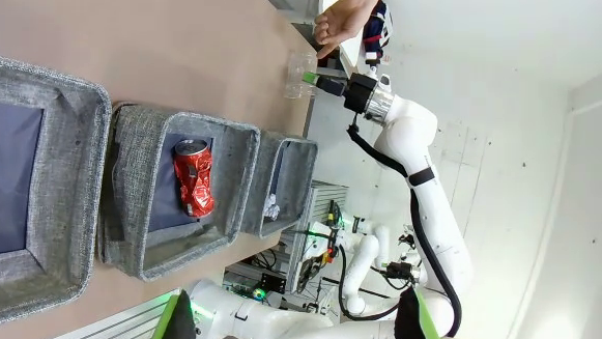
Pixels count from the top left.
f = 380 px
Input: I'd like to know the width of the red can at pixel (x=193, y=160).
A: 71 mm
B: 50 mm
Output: B
